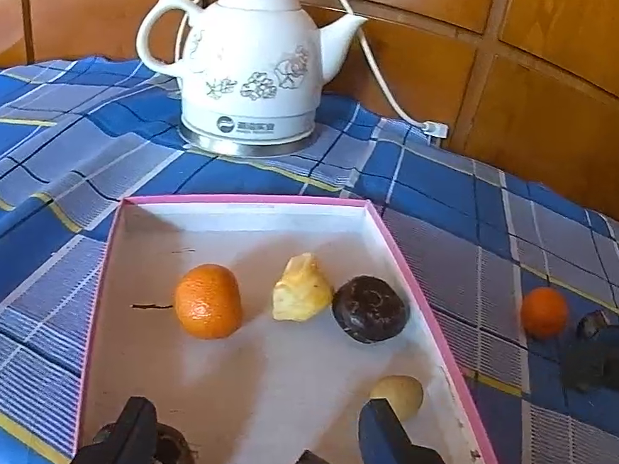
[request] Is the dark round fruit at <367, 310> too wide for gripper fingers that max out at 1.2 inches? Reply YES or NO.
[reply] YES
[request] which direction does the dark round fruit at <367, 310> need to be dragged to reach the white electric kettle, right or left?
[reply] left
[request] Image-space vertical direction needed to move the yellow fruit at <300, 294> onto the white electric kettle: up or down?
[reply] up
